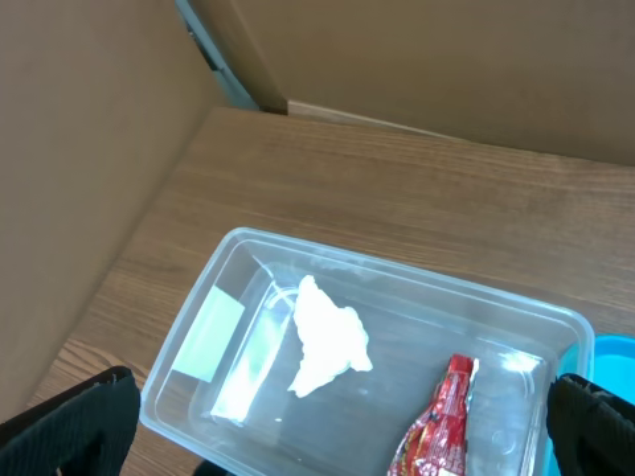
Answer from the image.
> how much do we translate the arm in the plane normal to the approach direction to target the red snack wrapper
Right 2.7 inches and down 9.2 inches.
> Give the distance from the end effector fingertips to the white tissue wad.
Approx. 11.9 inches.
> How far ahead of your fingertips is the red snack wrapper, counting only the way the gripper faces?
Approx. 6.4 inches.
